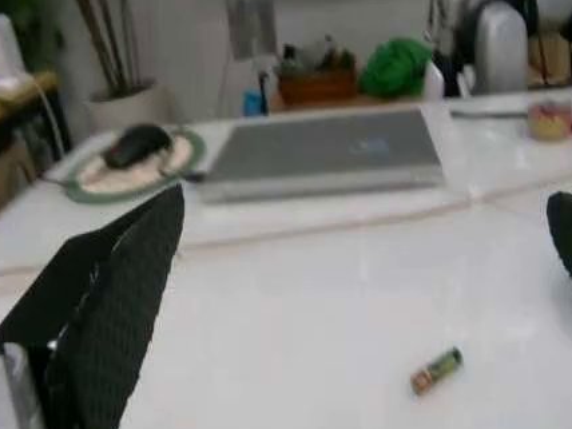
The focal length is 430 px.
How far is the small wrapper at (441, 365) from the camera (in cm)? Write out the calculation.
True size ≈ 4.6 cm
Opposite edges: (411, 389), (460, 351)
Size in the image = √((460 - 411)² + (389 - 351)²) = 62 px
Distance = focal length × true size / size in the image = 430 × 4.6 / 62 = 31.9 cm
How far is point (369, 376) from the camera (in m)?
0.328
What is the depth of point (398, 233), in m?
0.465
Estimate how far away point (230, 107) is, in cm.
244.7
